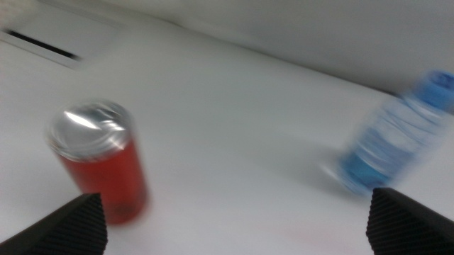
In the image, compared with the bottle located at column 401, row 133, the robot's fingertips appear lower.
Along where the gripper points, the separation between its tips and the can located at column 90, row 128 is 13.0 cm.
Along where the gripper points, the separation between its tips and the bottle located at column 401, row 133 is 18.4 cm.
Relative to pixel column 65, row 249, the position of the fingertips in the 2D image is higher.
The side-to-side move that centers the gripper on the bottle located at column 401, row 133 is 15.6 cm right.
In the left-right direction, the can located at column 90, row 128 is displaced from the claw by 11.1 cm left.
